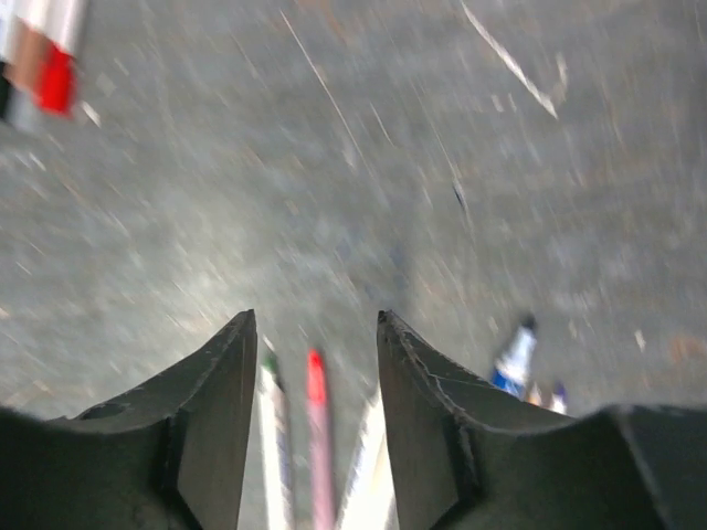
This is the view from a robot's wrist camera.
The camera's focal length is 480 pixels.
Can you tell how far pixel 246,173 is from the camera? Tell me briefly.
From the viewpoint of this photo, pixel 246,173 is 25.0 centimetres away.
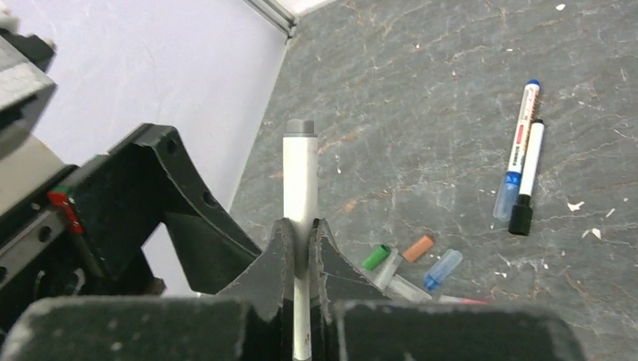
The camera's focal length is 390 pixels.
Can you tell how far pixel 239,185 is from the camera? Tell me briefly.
From the viewpoint of this photo, pixel 239,185 is 66.6 centimetres away.
